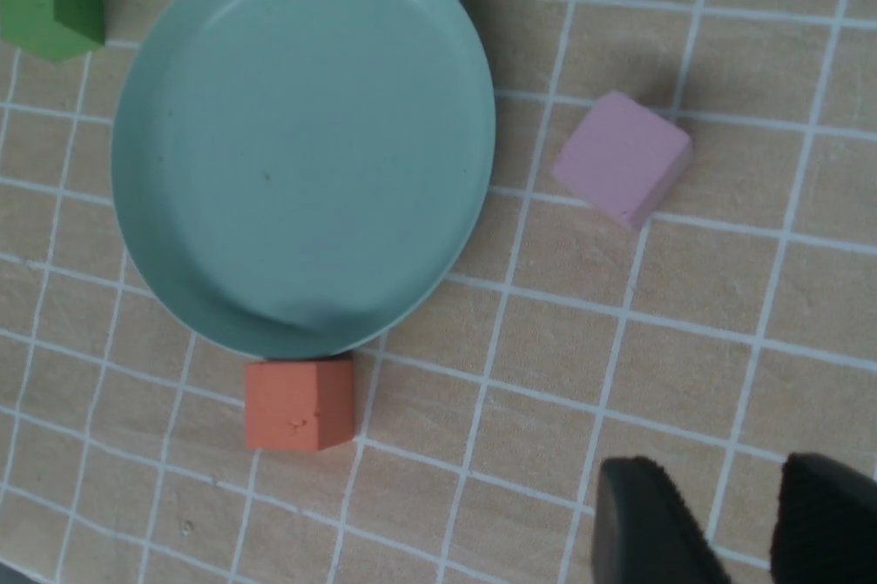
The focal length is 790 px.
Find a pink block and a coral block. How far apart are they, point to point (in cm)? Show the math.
Pink block: pixel (624, 157), depth ≈ 27.6 cm
Coral block: pixel (300, 397), depth ≈ 31.9 cm
Gap across the image ≈ 14.7 cm
Depth gap = 31.9 − 27.6 = 4.3 cm
Total distance = √(gap across the image² + depth gap²) = √(14.7² + 4.3²) = 15.3 cm
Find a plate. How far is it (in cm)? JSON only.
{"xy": [303, 129], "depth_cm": 35.8}
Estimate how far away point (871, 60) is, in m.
0.280
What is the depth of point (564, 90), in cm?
31.7
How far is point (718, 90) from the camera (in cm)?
29.7
